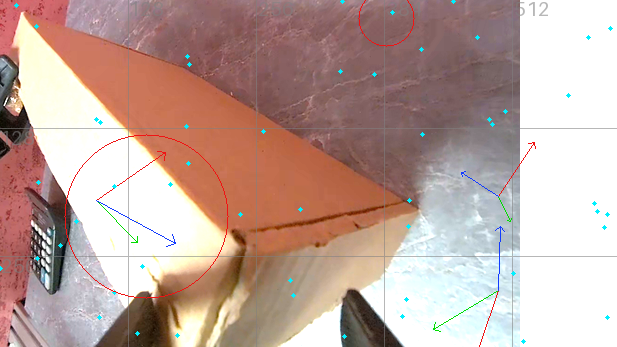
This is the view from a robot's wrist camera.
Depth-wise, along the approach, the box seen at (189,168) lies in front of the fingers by 2.9 centimetres.
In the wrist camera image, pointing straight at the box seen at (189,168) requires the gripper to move up.
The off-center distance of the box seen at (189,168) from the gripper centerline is 1.7 centimetres left.
